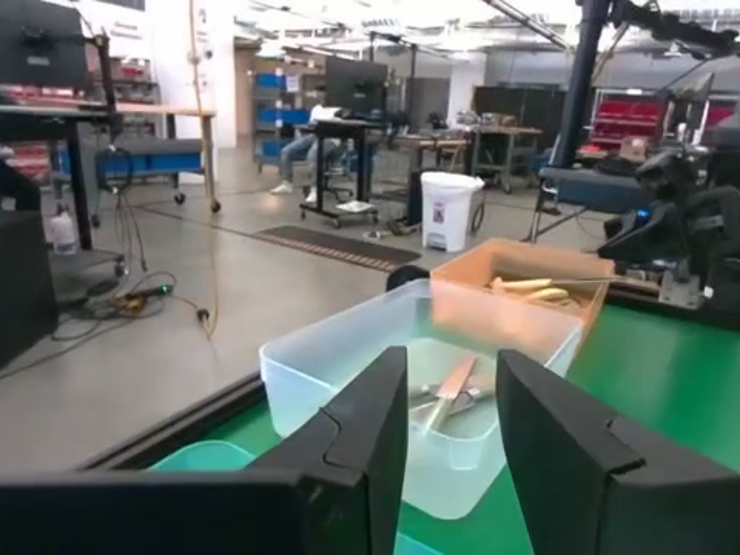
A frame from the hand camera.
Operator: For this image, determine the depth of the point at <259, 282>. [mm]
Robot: 3392
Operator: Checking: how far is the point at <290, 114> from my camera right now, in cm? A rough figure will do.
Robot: 613
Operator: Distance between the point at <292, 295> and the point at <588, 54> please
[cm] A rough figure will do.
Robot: 240
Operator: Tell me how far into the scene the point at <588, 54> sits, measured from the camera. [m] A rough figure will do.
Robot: 1.09
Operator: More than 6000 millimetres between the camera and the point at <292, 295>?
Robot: No
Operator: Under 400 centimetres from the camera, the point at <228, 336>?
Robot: Yes
